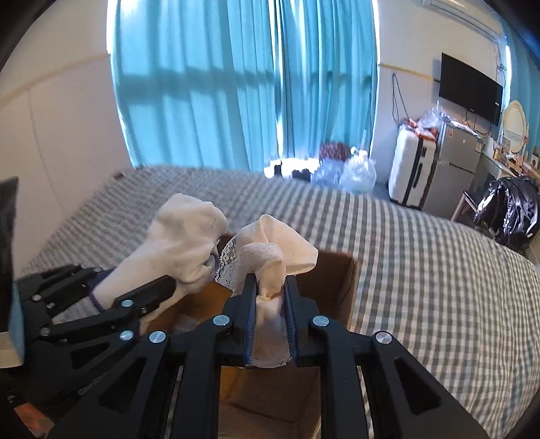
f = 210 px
Quick one: depth of the white suitcase at (x=409, y=168)? Answer: about 127.0 cm
Would you say the glove at (x=182, y=243) is behind the surface at (x=336, y=299), depth-wise, from the camera's view? Write 1 for yes and 0 for no. Answer: 0
is the box at (x=341, y=280) nearer to camera compared to the grey checked sheet at (x=421, y=270)
Write 1 for yes and 0 for no. Answer: 1
